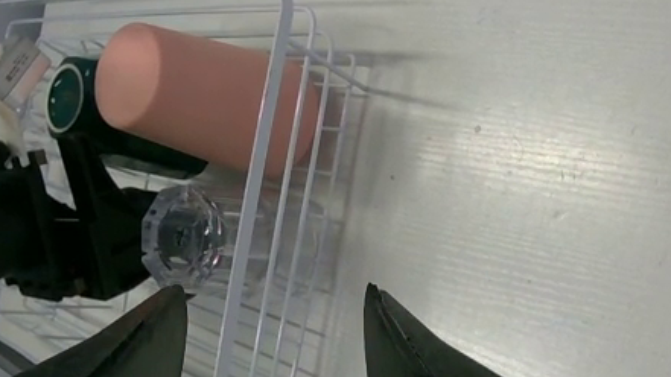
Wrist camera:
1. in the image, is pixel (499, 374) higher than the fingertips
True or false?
False
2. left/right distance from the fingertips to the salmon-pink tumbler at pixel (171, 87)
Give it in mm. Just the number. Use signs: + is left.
63
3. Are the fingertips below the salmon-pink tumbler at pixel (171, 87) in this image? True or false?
True
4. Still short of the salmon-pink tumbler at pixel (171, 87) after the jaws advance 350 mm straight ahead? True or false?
False
